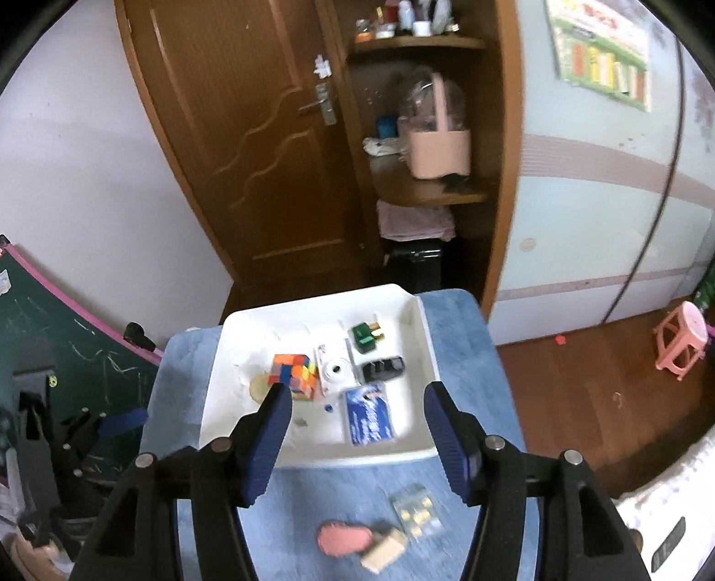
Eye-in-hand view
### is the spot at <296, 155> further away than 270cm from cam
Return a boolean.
false

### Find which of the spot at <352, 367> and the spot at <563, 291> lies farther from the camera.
spot at <563, 291>

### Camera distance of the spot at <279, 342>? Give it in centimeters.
46.7

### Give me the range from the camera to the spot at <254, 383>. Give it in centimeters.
40.7

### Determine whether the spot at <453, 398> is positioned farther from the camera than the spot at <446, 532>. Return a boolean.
true

